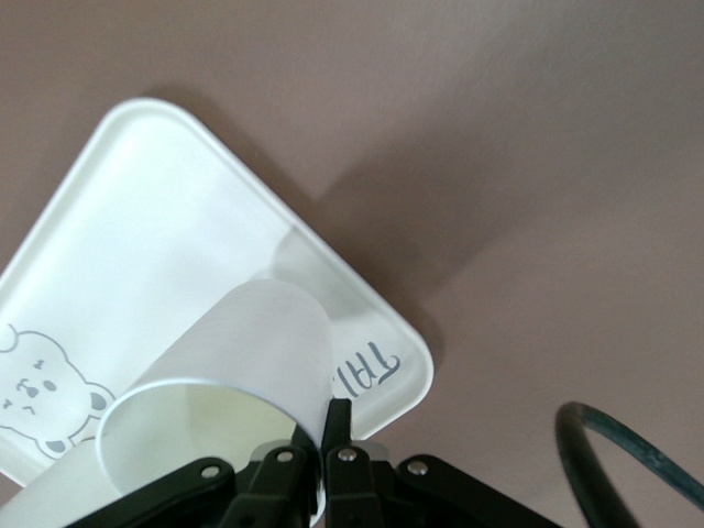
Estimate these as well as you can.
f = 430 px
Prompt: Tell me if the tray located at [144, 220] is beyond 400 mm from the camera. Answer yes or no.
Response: No

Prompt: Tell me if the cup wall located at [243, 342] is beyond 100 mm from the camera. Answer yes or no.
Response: Yes

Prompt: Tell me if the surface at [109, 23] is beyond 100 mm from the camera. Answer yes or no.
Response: Yes

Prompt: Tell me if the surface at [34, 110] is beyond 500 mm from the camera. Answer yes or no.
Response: No

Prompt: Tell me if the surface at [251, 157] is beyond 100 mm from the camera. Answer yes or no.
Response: Yes

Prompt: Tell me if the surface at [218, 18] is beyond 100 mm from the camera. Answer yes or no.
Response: Yes

